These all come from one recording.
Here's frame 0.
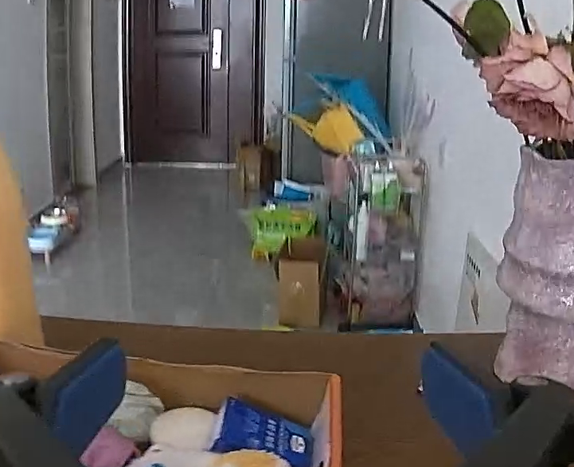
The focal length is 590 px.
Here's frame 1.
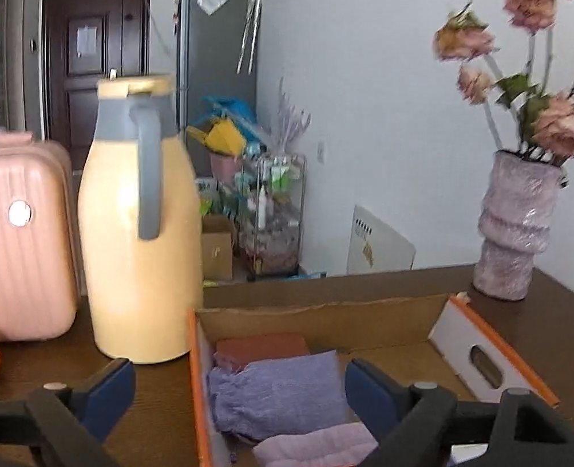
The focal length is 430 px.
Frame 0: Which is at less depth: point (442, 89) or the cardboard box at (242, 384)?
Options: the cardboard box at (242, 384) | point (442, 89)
the cardboard box at (242, 384)
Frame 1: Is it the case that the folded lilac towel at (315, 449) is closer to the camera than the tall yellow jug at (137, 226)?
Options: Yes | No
Yes
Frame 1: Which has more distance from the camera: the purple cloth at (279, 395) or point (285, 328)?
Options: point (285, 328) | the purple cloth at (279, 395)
point (285, 328)
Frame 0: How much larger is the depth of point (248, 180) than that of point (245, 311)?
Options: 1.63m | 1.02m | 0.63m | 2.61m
1.63m
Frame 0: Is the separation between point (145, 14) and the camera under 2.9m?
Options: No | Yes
No
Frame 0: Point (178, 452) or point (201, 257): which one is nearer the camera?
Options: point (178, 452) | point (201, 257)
point (178, 452)
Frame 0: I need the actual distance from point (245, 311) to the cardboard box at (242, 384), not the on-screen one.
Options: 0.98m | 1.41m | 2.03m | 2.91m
2.03m
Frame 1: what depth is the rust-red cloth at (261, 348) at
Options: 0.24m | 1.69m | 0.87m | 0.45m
0.45m
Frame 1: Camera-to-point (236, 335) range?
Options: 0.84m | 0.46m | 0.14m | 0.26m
0.46m
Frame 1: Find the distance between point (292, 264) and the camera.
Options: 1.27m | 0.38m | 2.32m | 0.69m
2.32m
